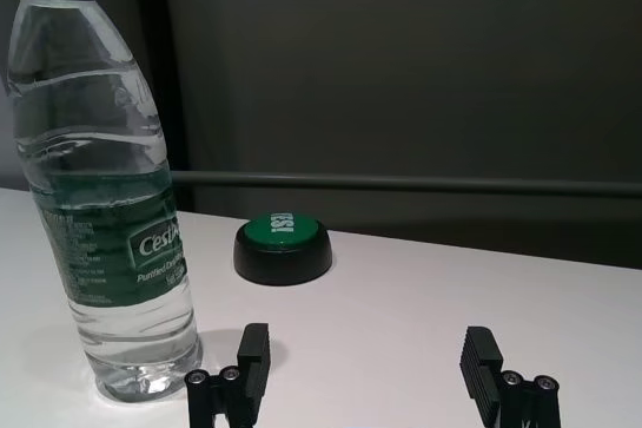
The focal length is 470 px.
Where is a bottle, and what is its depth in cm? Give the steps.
Location: (88, 135)
Edge pixels: (37, 208), (168, 174)
Apparent size = √((168 - 37)² + (208 - 174)²) = 135 px
Real size ≈ 6.0 cm
Depth = focal length · real size / apparent size = 470 · 6.0 / 135 = 20.9 cm
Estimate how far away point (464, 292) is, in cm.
38.0
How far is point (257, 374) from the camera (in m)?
0.153
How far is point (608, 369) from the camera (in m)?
0.299
